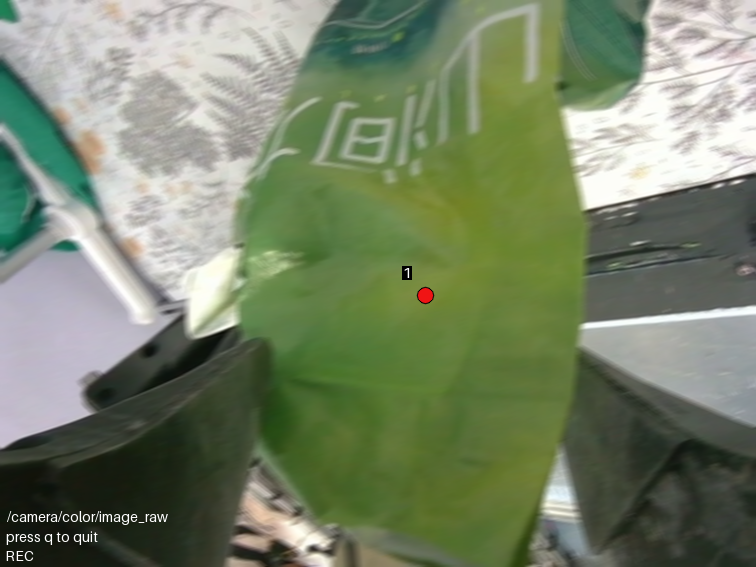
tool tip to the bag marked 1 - 0.9 inches
